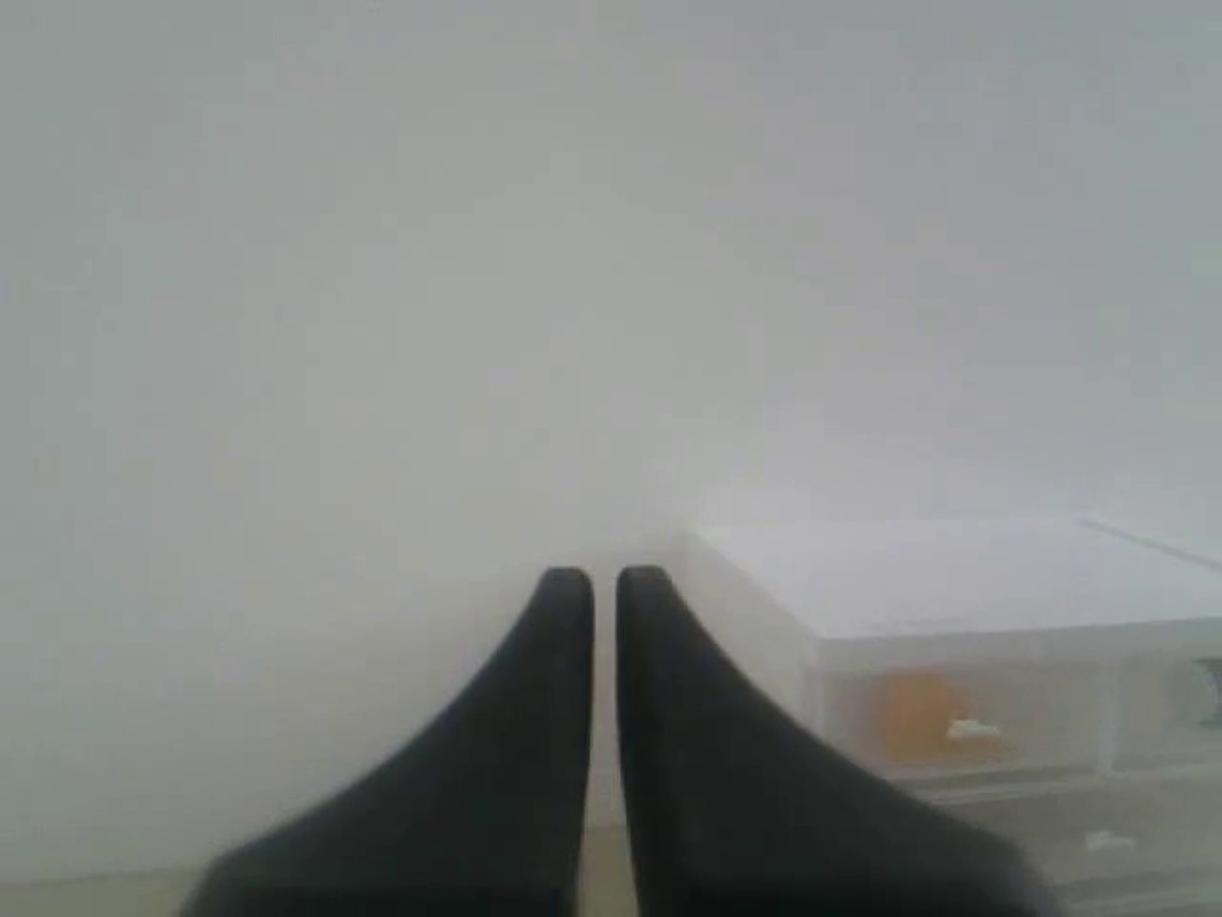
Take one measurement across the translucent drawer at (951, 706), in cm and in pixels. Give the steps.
Physical size ≈ 6.2 cm
Edge pixels: (950, 668), (954, 775)
Size in pixels = √((954 − 950)² + (775 − 668)²) = 107 px
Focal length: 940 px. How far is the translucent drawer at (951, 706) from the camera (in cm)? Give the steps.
Depth = focal length × physical size / size in pixels = 940 × 6.2 / 107 = 54.5 cm
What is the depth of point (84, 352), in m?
0.63
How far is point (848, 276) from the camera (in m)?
0.71
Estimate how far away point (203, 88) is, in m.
0.62
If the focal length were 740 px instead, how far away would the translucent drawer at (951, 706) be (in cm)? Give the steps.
Depth = focal length × physical size / size in pixels = 740 × 6.2 / 107 = 42.9 cm
